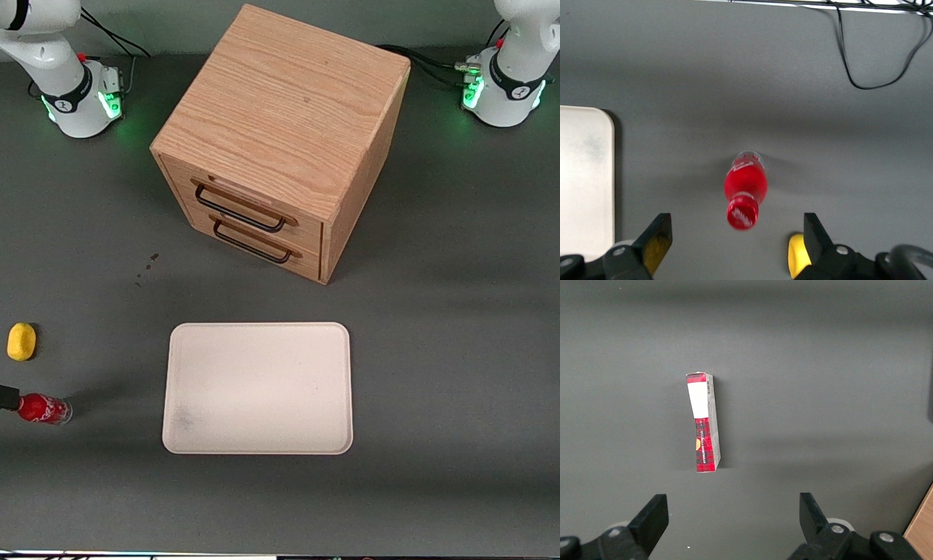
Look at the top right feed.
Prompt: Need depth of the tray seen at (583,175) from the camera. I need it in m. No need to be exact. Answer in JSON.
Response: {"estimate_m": 0.38}

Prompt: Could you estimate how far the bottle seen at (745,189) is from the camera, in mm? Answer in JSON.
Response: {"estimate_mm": 225}

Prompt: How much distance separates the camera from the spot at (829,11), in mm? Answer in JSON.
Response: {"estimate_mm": 345}

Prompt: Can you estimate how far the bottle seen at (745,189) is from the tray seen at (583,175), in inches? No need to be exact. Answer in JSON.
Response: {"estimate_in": 13}

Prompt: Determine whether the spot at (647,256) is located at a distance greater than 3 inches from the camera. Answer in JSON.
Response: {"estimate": true}

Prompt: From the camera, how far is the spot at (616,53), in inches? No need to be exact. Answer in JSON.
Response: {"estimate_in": 14}

